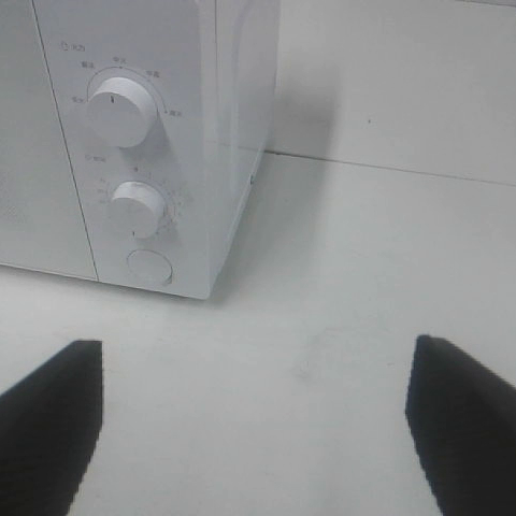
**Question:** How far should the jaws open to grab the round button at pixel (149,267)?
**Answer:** About 34 mm.

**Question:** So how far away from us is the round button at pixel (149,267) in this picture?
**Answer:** Estimated at 410 mm.

